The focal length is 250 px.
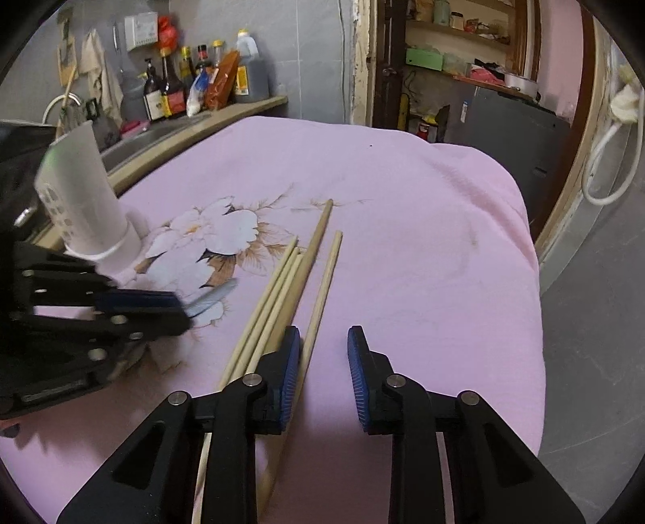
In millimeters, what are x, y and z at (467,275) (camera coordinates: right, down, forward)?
(103, 4, 152)

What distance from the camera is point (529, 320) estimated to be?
0.124 metres

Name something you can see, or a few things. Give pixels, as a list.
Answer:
- white holder (81, 194)

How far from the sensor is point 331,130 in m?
0.329

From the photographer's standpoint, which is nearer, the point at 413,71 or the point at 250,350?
the point at 250,350

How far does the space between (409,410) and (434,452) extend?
19 millimetres

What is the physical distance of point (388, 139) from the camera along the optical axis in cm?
30.0

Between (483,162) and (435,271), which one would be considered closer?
(435,271)

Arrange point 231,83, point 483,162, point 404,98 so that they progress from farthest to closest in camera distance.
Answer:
1. point 404,98
2. point 231,83
3. point 483,162

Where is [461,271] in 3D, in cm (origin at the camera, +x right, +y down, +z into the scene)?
(10.0, 0.1, 15.5)

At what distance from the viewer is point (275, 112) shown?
0.648 m

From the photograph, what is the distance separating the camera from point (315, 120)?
0.662 m

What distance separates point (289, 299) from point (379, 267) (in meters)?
0.063

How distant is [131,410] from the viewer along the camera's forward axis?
95 millimetres

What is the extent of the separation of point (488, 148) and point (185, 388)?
1147 mm

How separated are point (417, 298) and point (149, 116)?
37.90 inches

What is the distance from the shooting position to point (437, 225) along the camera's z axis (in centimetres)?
18.7

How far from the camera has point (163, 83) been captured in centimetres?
49.7
